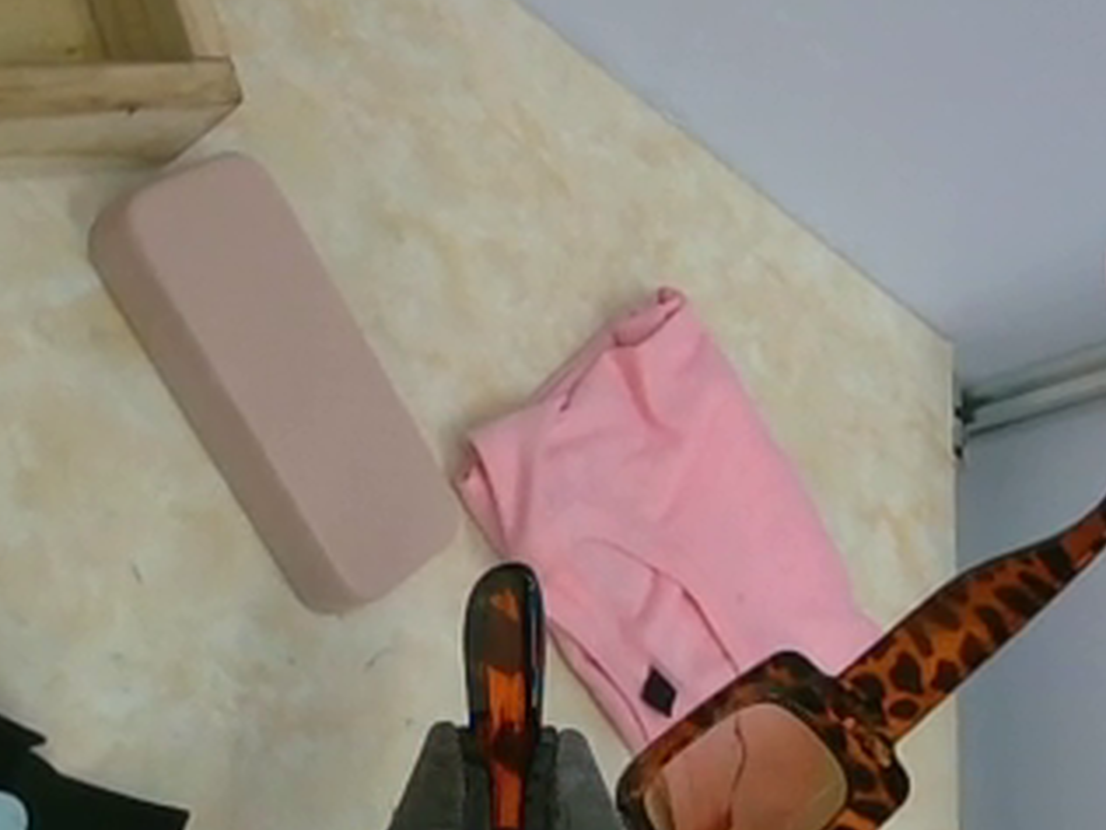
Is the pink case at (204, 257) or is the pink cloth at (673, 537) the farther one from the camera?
the pink cloth
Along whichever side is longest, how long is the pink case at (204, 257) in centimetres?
16.2 centimeters
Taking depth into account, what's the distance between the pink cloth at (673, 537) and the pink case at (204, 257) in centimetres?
25.8 centimeters
